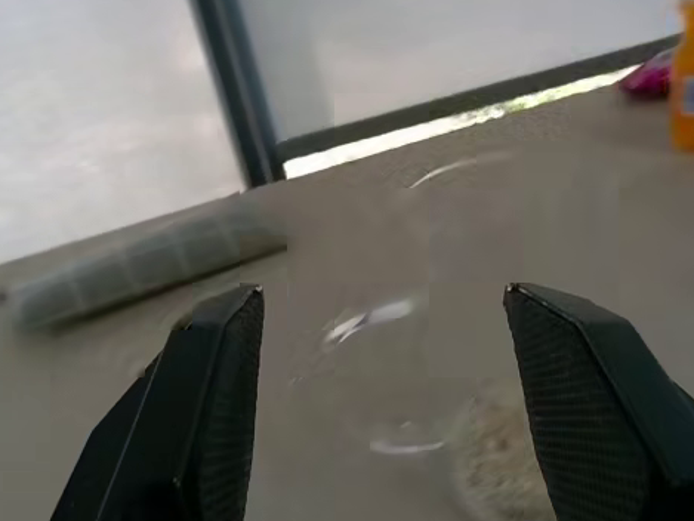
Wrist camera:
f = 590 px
Q1. What's the as-the-crow-flies distance from the surface at x=449, y=142 to the surface at x=401, y=128?
1: 0.134 metres
2: 0.076 metres
3: 0.237 metres
4: 0.043 metres
A1. 3

Q2. Quick one: depth of the surface at x=225, y=355?
1: 0.151 metres
2: 0.314 metres
3: 0.073 metres
4: 0.035 metres
A2. 3

Q3. Looking at this photo, what's the depth of the surface at x=181, y=128?
1: 0.819 metres
2: 3.104 metres
3: 1.595 metres
A3. 1

Q4. Can you tell how far the surface at x=342, y=128 is from the camera?
1: 0.511 metres
2: 0.859 metres
A4. 2

Q5. I want to know how far the surface at x=21, y=302 is from the camera.
1: 0.254 metres
2: 0.431 metres
A5. 2

Q6. The surface at x=88, y=139: less than 0.4 metres from camera?
1: No
2: Yes
A6. 1

